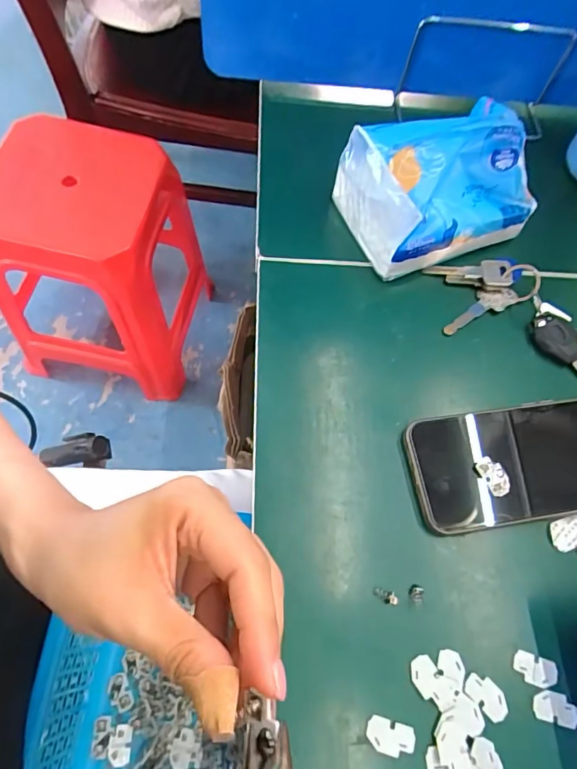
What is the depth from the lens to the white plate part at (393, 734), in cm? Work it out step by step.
Opposite edges: (365, 730), (415, 747)
Real size across the view ≈ 2.9 cm
Apparent size = √((415 - 365)² + (747 - 730)²) = 53 px
Focal length ≈ 480 px
Distance = focal length × real size / apparent size = 480 × 2.9 / 53 = 26.3 cm
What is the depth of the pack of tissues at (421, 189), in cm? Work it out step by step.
Opposite edges: (335, 207), (526, 166)
Real size across the view ≈ 15.5 cm
Apparent size = √((526 - 335)² + (207 - 166)²) = 195 px
Distance = focal length × real size / apparent size = 480 × 15.5 / 195 = 38.2 cm
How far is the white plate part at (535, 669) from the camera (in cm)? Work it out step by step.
Opposite edges: (512, 662), (558, 679)
Real size across the view ≈ 2.9 cm
Apparent size = √((558 - 512)² + (679 - 662)²) = 49 px
Distance = focal length × real size / apparent size = 480 × 2.9 / 49 = 28.4 cm
